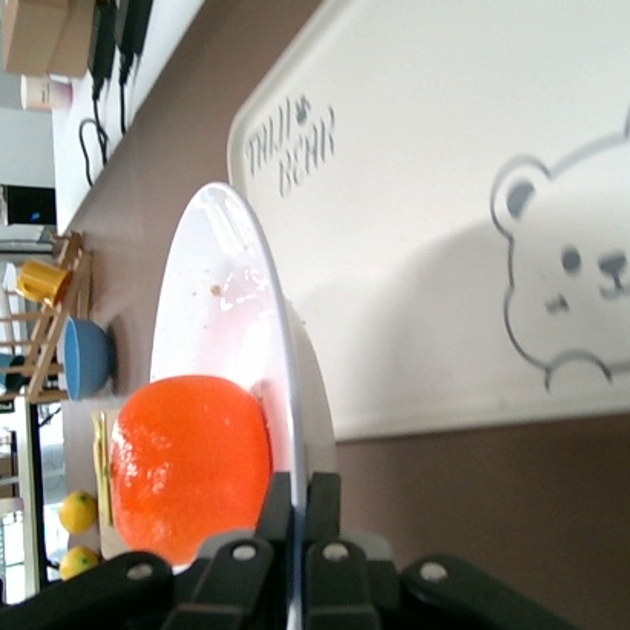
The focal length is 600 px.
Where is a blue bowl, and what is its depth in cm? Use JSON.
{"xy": [89, 351], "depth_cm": 89.8}
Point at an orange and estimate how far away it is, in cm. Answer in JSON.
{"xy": [192, 459], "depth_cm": 21.1}
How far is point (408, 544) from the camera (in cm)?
33.6
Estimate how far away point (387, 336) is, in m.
0.345
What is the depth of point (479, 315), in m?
0.285
